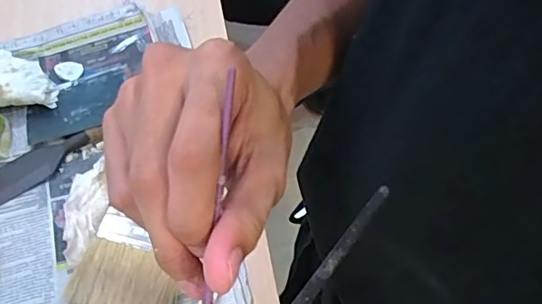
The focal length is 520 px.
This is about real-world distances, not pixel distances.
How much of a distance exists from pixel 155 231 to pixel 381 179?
0.566ft

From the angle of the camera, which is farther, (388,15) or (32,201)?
(32,201)

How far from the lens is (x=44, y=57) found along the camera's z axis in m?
0.713

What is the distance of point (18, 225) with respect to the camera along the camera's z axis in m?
0.578

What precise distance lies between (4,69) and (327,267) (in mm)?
639

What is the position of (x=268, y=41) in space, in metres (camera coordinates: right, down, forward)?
(-0.002, -0.069, 0.319)

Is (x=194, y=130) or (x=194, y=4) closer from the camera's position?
(x=194, y=130)

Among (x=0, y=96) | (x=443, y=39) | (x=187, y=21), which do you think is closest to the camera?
(x=443, y=39)

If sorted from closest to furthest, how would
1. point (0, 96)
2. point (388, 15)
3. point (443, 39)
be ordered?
point (443, 39)
point (388, 15)
point (0, 96)

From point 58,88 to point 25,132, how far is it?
7.2 centimetres

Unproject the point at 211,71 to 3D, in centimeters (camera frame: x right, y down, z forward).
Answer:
(-2.2, -2.9, 18.7)

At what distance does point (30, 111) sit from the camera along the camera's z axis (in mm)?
659

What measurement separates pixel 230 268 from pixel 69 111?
552mm

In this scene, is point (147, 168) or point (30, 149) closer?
point (147, 168)

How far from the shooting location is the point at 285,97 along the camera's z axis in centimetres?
27.4

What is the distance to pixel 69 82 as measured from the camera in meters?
0.685

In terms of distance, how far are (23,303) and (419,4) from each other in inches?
19.08

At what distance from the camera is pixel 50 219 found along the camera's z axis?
580 millimetres

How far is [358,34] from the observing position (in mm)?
330

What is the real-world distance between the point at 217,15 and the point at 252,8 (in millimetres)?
959

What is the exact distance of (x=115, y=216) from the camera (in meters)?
0.558

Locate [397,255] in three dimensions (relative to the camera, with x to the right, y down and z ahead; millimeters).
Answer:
(78, 64, 327)

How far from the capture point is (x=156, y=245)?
18.8 cm
